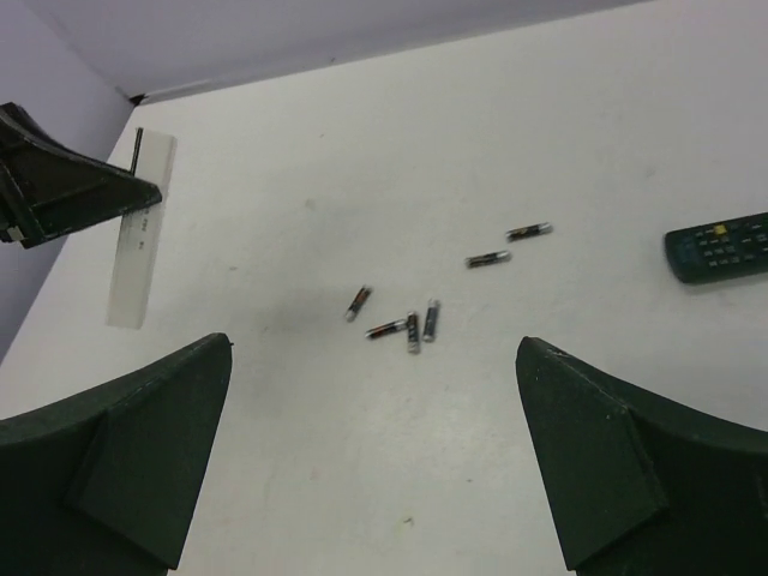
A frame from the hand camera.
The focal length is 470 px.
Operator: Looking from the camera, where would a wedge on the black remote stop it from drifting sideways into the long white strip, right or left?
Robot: left
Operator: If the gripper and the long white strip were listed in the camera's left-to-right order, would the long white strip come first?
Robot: yes
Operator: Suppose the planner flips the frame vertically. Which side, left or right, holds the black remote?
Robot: right
